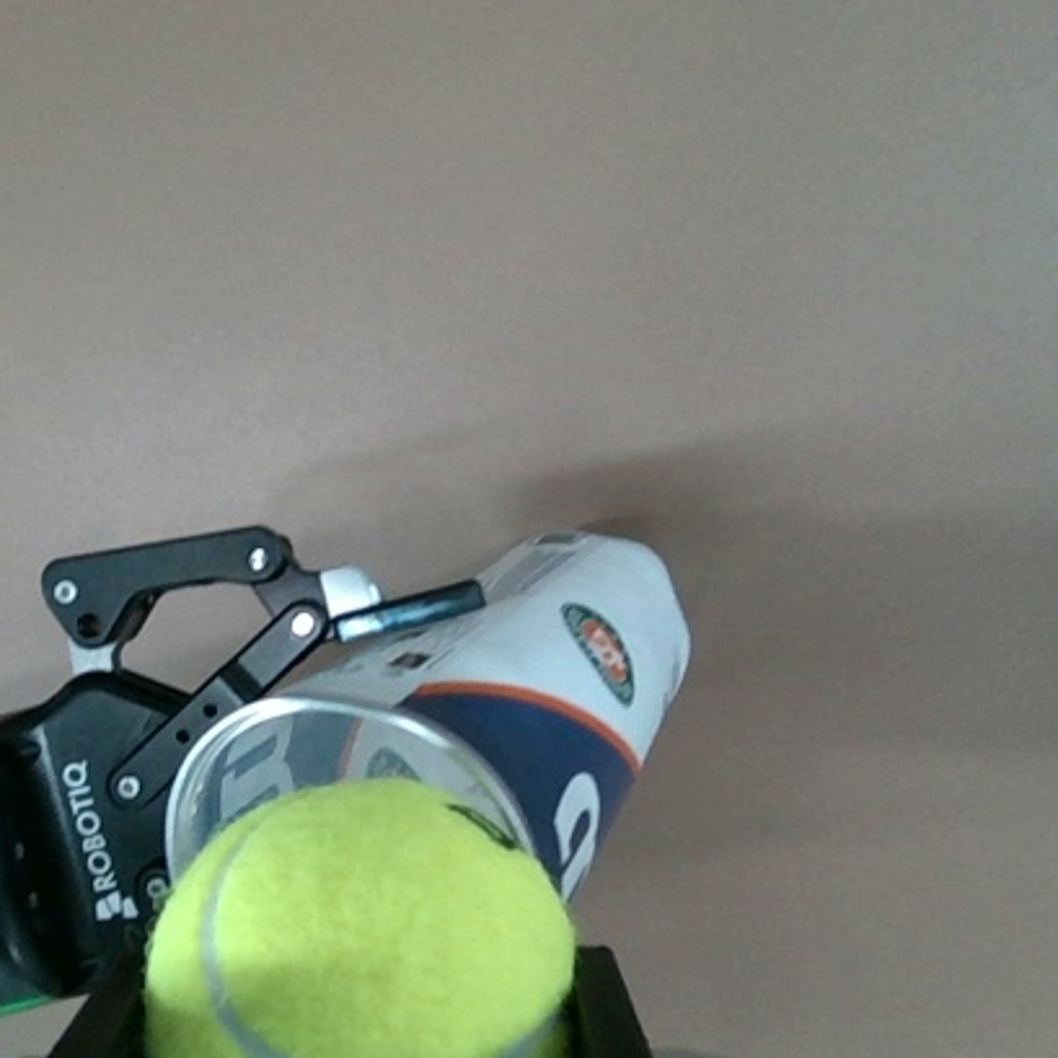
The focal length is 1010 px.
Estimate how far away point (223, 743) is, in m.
0.191
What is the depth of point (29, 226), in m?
0.424
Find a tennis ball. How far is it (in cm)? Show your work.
Location: (363, 950)
Edges: (148, 1010), (560, 1010)
Size in the image = 560 - 148 = 412 px
True size ≈ 5.5 cm
Distance from the camera = focal length · true size / size in the image = 1010 · 5.5 / 412 = 13.5 cm
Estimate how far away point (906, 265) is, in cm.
30.4
